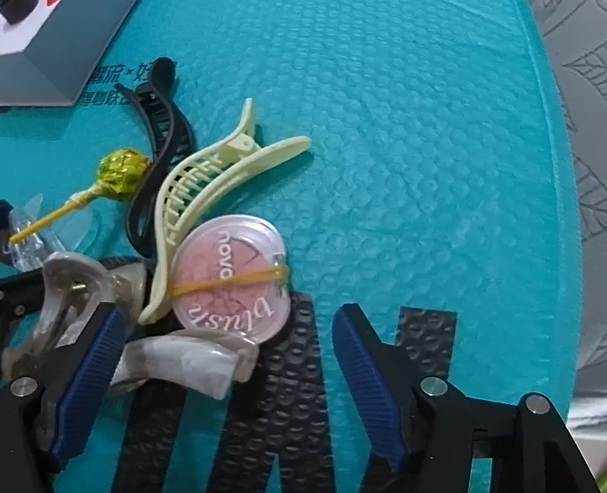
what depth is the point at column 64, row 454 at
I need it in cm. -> about 5.8 cm
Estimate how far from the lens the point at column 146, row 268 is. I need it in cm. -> about 16.0 cm
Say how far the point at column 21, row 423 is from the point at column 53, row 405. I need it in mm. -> about 9 mm
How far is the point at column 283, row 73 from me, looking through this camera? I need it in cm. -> about 18.9 cm
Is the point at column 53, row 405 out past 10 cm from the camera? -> no
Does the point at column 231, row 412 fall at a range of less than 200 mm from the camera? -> yes
